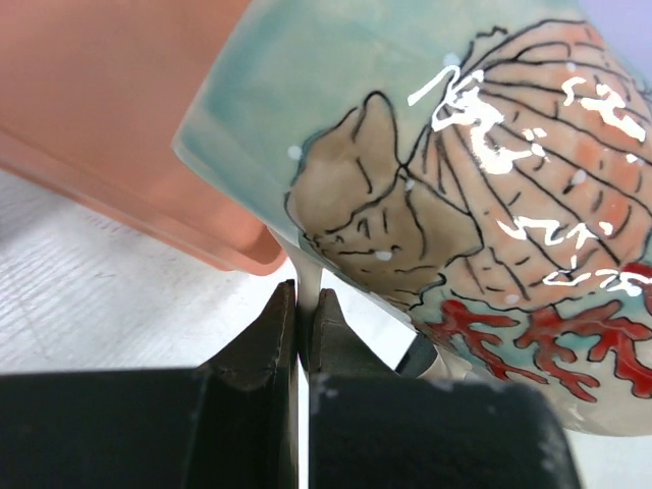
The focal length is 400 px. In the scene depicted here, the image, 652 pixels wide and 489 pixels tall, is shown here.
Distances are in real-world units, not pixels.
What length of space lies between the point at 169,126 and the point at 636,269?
19.7 centimetres

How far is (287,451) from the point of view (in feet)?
0.23

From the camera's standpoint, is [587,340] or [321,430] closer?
[321,430]

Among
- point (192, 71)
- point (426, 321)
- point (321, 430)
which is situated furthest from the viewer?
point (192, 71)

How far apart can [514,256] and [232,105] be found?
6.1cm

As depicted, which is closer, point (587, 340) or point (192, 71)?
point (587, 340)

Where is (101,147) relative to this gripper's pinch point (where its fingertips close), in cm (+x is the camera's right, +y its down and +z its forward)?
(-9.5, -6.3, 2.9)

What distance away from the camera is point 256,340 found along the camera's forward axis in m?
0.09

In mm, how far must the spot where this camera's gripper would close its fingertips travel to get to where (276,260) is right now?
98

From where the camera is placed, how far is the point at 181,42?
195 mm

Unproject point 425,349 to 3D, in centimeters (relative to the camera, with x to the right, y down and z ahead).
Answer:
(13.8, 13.7, 54.3)

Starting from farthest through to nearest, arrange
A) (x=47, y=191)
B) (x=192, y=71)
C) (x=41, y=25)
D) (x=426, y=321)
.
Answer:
(x=192, y=71) > (x=47, y=191) > (x=41, y=25) > (x=426, y=321)

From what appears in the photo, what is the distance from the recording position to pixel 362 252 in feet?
0.28

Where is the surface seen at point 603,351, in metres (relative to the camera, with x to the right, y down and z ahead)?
(0.061, 0.023, 0.087)

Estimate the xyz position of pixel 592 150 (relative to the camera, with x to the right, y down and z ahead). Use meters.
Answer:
(0.048, -0.018, 0.071)

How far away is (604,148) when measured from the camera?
7.1cm

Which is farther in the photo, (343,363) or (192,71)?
(192,71)

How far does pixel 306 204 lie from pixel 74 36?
149 mm

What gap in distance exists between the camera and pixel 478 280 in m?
0.08

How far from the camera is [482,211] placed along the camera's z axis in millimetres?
74

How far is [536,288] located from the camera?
0.263 feet

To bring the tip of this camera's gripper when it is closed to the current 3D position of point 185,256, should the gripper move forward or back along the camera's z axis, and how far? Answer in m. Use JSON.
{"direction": "forward", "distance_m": 0.087}

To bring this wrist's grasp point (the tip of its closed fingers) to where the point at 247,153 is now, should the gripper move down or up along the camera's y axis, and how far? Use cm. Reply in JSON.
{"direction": "up", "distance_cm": 3.6}

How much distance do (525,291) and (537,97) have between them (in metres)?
0.04

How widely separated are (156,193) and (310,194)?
148 millimetres

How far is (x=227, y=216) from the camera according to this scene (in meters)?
0.24
